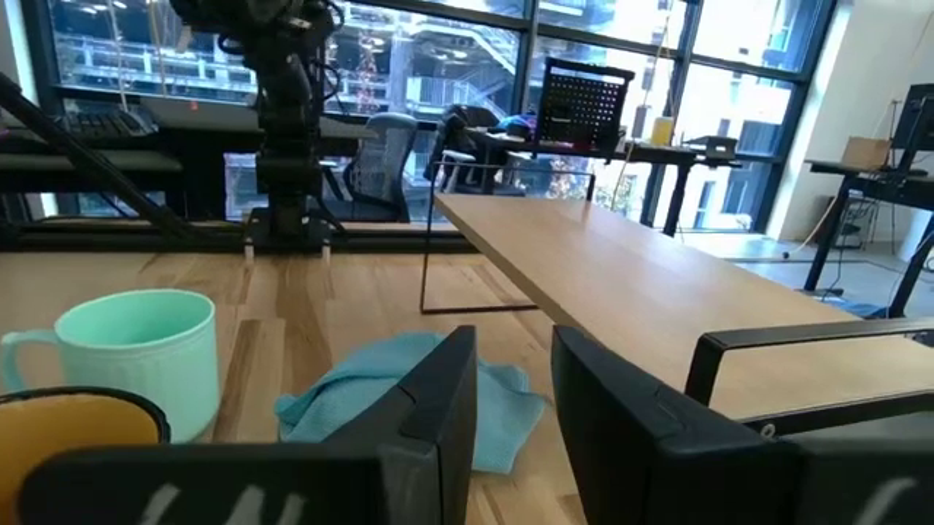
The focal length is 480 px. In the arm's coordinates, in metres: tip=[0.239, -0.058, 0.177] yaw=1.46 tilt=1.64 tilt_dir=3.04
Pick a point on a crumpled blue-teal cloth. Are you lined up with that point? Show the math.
Crumpled blue-teal cloth: at (343, 391)
Going straight down, the gripper lands: below the image
Offset right in the image ≈ -0.085 m
Offset up in the image ≈ 0.188 m
Image right, in the arm's axes = (cos(yaw), sin(yaw)) = (cos(1.46), sin(1.46)) = (0.111, 0.994)
Image up, in the arm's axes = (-sin(yaw), cos(yaw)) = (-0.994, 0.111)
Move = offset right × image right + offset up × image up = -0.085 × (0.111, 0.994) + 0.188 × (-0.994, 0.111) = (-0.196, -0.064) m
New position = tip + move = (0.239, -0.058) + (-0.196, -0.064) = (0.043, -0.122) m
Length of the move = √((-0.196)² + (-0.064)²) = 0.206 m
Lined up (within 0.02 m)? 0.206 ≥ 0.02, so no
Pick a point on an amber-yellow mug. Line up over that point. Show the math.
Amber-yellow mug: at (73, 425)
Going straight down, the gripper lands: below the image
Offset right in the image ≈ -0.191 m
Offset up in the image ≈ 0.094 m
Image right, in the arm's axes = (cos(yaw), sin(yaw)) = (cos(1.46), sin(1.46)) = (0.111, 0.994)
Image up, in the arm's axes = (-sin(yaw), cos(yaw)) = (-0.994, 0.111)
Move = offset right × image right + offset up × image up = -0.191 × (0.111, 0.994) + 0.094 × (-0.994, 0.111) = (-0.115, -0.179) m
New position = tip + move = (0.239, -0.058) + (-0.115, -0.179) = (0.124, -0.237) m
Length of the move = √((-0.115)² + (-0.179)²) = 0.213 m
Lined up before the move (within 0.02 m)? 0.213 ≥ 0.02, so no
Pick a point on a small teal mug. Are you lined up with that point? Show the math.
Small teal mug: at (133, 358)
Going straight down, the gripper lands: below the image
Offset right in the image ≈ -0.202 m
Offset up in the image ≈ 0.151 m
Image right, in the arm's axes = (cos(yaw), sin(yaw)) = (cos(1.46), sin(1.46)) = (0.111, 0.994)
Image up, in the arm's axes = (-sin(yaw), cos(yaw)) = (-0.994, 0.111)
Move = offset right × image right + offset up × image up = -0.202 × (0.111, 0.994) + 0.151 × (-0.994, 0.111) = (-0.173, -0.184) m
New position = tip + move = (0.239, -0.058) + (-0.173, -0.184) = (0.066, -0.242) m
Length of the move = √((-0.173)² + (-0.184)²) = 0.253 m
Lined up (within 0.02 m)? 0.253 ≥ 0.02, so no
